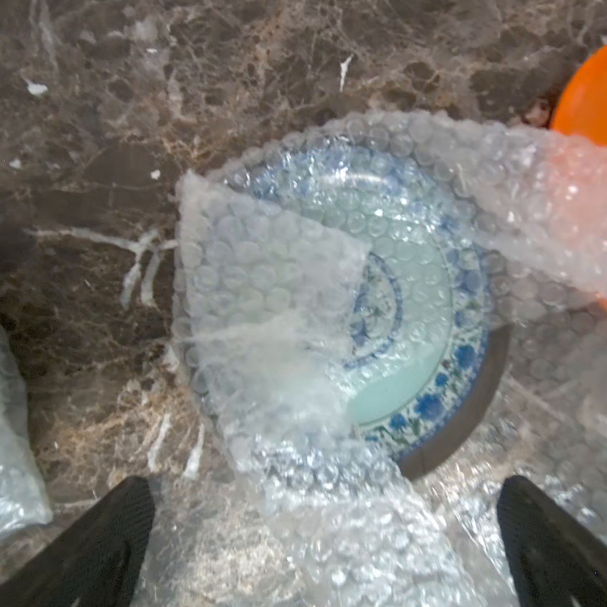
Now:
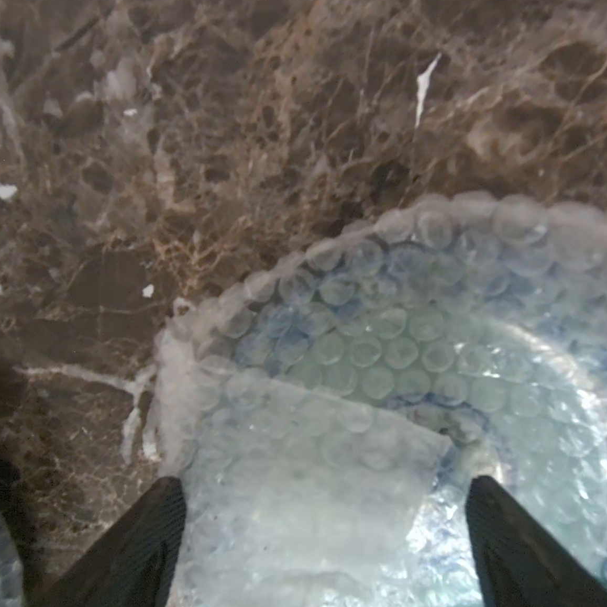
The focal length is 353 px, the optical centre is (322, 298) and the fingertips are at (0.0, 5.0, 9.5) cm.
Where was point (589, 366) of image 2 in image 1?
[436, 226]
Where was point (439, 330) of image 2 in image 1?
[357, 204]
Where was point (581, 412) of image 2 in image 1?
[433, 257]
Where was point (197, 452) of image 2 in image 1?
[207, 249]
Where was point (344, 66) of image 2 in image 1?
[299, 50]
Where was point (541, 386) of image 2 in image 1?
[412, 242]
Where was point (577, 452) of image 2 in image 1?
[433, 280]
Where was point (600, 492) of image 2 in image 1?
[446, 305]
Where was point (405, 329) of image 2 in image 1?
[337, 203]
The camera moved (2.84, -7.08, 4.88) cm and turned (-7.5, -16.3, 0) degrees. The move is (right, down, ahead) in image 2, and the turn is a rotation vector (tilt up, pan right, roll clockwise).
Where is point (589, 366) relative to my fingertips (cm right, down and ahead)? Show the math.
In image 1: (436, 226)
Lens distortion: small
Without the rotation = (436, 226) rotated by (7.5, 16.3, 0) degrees = (570, 161)
Shift in y = 161 - 366 = -205 px
Pixels from centre = 161 - 298 = -137 px
Depth = (focal length * move down - pixels from centre * move ahead) / shift = (353 * (-7.08) - (-137) * 4.88) / (-205) = (-2499.24 - (-668.56)) / (-205) = -1830.68 / (-205) = 8.9 cm
Right of the camera = (x - centre x) * depth / focal length = (589 - 322) * 8.9 / 353 = 6.7 cm
Down from the camera = (y - centre y) * depth / focal length = (366 - 298) * 8.9 / 353 = 1.7 cm
Offset = (right, down, depth) - fingertips = (6.7, 1.7, 8.9) - (0.0, 5.0, 9.5) = (6.7, -3.3, -0.6) cm
Between the fingers? no
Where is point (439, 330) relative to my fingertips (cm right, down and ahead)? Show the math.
In image 1: (357, 204)
Lens distortion: small
Without the rotation = (357, 204) rotated by (7.5, 16.3, 0) degrees = (469, 143)
Shift in y = 143 - 330 = -187 px
Pixels from centre = 143 - 298 = -155 px
Depth = (focal length * move down - pixels from centre * move ahead) / shift = (353 * (-7.08) - (-155) * 4.88) / (-187) = (-2499.24 - (-756.4)) / (-187) = -1742.84 / (-187) = 9.3 cm
Right of the camera = (x - centre x) * depth / focal length = (439 - 322) * 9.3 / 353 = 3.1 cm
Down from the camera = (y - centre y) * depth / focal length = (330 - 298) * 9.3 / 353 = 0.8 cm
Offset = (right, down, depth) - fingertips = (3.1, 0.8, 9.3) - (0.0, 5.0, 9.5) = (3.1, -4.2, -0.2) cm
Between the fingers? no
